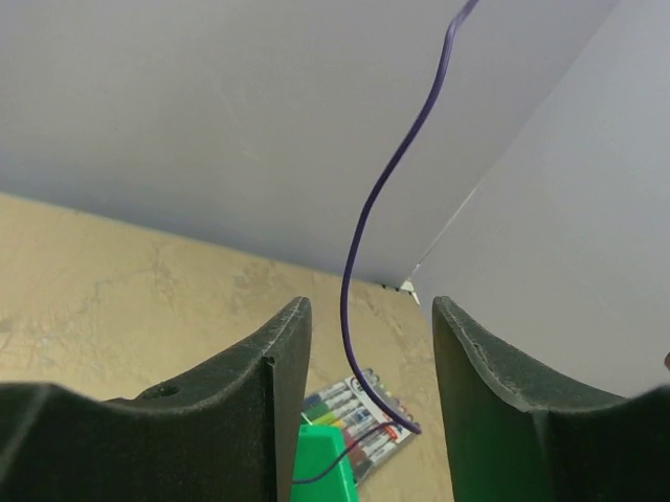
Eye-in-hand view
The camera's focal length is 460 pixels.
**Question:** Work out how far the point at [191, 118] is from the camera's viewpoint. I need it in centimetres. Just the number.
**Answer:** 56.7

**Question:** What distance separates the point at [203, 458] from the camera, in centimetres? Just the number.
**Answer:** 5.9

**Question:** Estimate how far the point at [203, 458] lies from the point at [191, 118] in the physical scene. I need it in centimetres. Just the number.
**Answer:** 56.3

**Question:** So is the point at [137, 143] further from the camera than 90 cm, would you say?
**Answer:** nope

